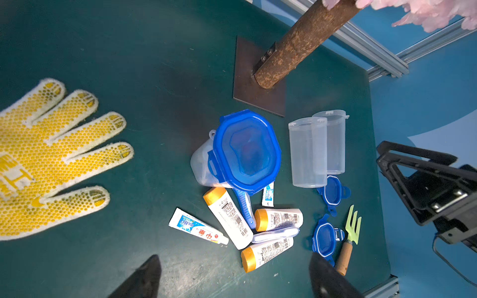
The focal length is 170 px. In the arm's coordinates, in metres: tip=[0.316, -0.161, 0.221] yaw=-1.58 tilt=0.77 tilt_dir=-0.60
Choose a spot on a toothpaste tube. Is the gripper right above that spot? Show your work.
Toothpaste tube: at (182, 221)
Going straight down, the gripper lands at: (175, 212)
Error right in the picture ≈ 0.012 m
Error up in the picture ≈ -0.015 m
Picture right, in the arm's axes = (cos(yaw), sin(yaw)) = (cos(-1.58), sin(-1.58)) = (-0.009, -1.000)
Picture up, in the arm's axes = (-sin(yaw), cos(yaw)) = (1.000, -0.009)
Move = error right × picture right + error up × picture up = 0.012 × (-0.009, -1.000) + (-0.015) × (1.000, -0.009) = (-0.015, -0.012) m
Goal = tip + move = (0.316, -0.161) + (-0.015, -0.012) = (0.301, -0.173) m
Distance to move = √((-0.015)² + (-0.012)²) = 0.019 m
Lined up (within 0.02 m)? 0.019 < 0.02, so yes
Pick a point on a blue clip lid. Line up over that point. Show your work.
Blue clip lid: at (246, 154)
Going straight down, the gripper lands at: (175, 212)
Error right in the picture ≈ 0.054 m
Error up in the picture ≈ 0.072 m
Picture right, in the arm's axes = (cos(yaw), sin(yaw)) = (cos(-1.58), sin(-1.58)) = (-0.009, -1.000)
Picture up, in the arm's axes = (-sin(yaw), cos(yaw)) = (1.000, -0.009)
Move = error right × picture right + error up × picture up = 0.054 × (-0.009, -1.000) + 0.072 × (1.000, -0.009) = (0.072, -0.055) m
Goal = tip + move = (0.316, -0.161) + (0.072, -0.055) = (0.388, -0.216) m
Distance to move = √(0.072² + (-0.055)²) = 0.091 m
Lined up before moving (within 0.02 m)? 0.091 ≥ 0.02, so no
